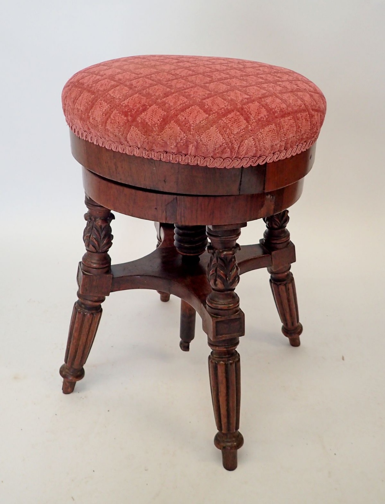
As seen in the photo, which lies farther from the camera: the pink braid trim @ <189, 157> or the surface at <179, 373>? surface at <179, 373>
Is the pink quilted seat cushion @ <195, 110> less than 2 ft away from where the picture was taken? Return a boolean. false
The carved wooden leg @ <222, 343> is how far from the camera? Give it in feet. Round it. 4
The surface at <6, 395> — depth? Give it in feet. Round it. 5
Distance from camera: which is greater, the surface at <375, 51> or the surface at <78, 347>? surface at <375, 51>
